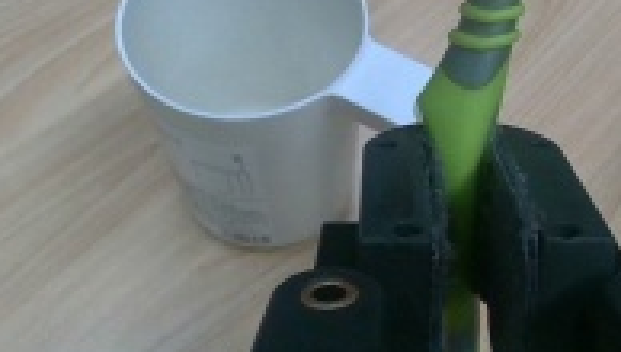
From the lens, the toothbrush at 465,100 is about 9.8 cm away.
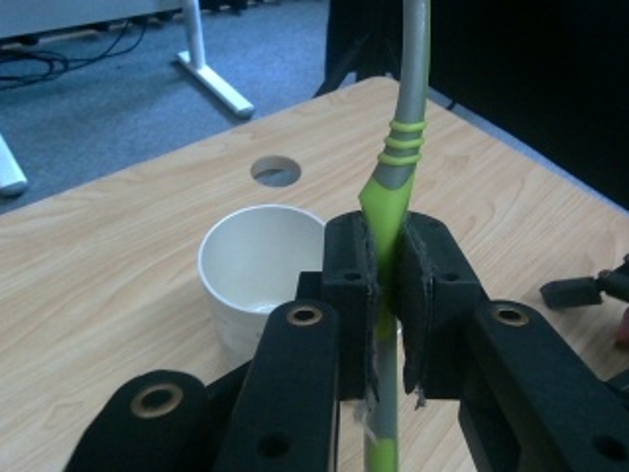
From the lens, the cup at 254,258 is about 27.6 cm away.
